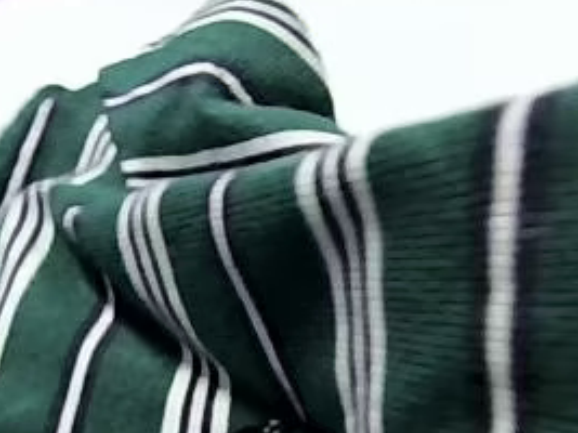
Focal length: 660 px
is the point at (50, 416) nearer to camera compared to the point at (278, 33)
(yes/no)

Yes.

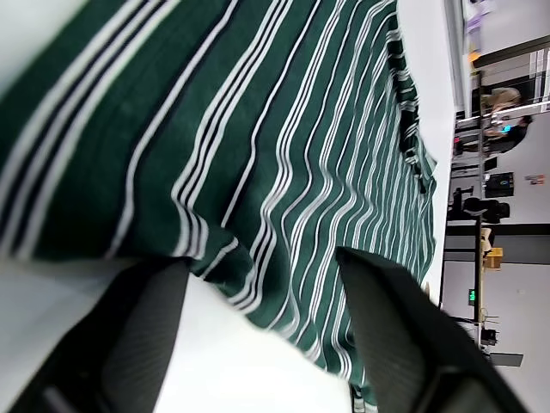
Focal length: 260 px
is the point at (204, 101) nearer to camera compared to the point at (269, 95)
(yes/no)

Yes.

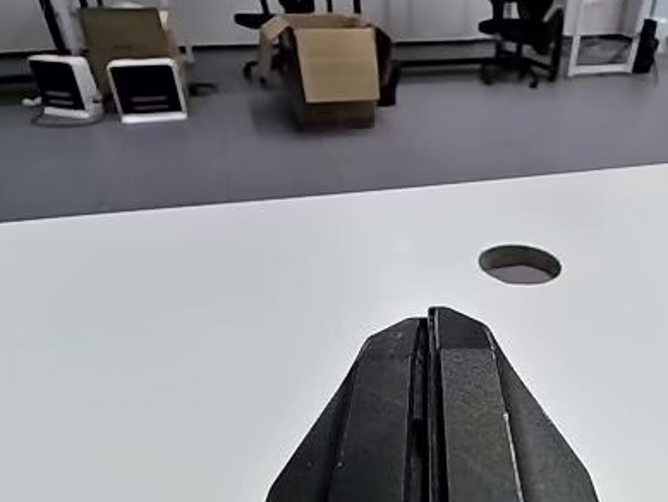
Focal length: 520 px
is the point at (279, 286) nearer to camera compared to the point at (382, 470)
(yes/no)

No.

